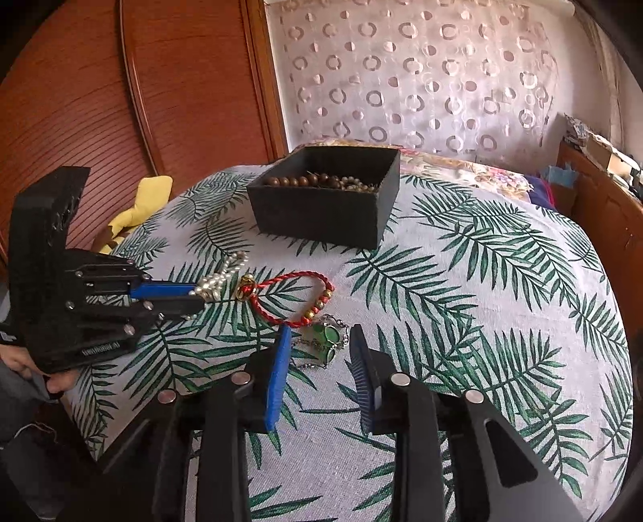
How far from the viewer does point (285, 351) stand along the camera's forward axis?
98mm

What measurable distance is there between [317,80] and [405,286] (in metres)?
2.219

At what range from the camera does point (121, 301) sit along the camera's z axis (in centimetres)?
21.0

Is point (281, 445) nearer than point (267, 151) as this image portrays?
Yes

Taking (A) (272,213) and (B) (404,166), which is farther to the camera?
(B) (404,166)

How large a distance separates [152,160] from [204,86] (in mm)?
422

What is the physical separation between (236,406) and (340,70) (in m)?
2.237

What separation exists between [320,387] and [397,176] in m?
0.225

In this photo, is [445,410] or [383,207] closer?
[445,410]

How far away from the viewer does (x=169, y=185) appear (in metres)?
0.593

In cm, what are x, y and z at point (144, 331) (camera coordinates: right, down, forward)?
(-11.4, 4.0, 12.8)

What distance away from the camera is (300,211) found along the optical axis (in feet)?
0.703

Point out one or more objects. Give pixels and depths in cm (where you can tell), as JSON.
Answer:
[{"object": "yellow cloth", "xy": [137, 209], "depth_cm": 51.9}, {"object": "patterned curtain", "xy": [402, 80], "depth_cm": 140.3}, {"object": "wooden wardrobe", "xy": [121, 100]}]

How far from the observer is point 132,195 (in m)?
0.697

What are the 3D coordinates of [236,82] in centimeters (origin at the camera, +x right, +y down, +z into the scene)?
(-41.7, -93.5, 90.7)

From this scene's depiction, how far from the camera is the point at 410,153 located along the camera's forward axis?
3.941ft

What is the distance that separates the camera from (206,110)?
33.20 inches

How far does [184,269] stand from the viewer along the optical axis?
0.233m
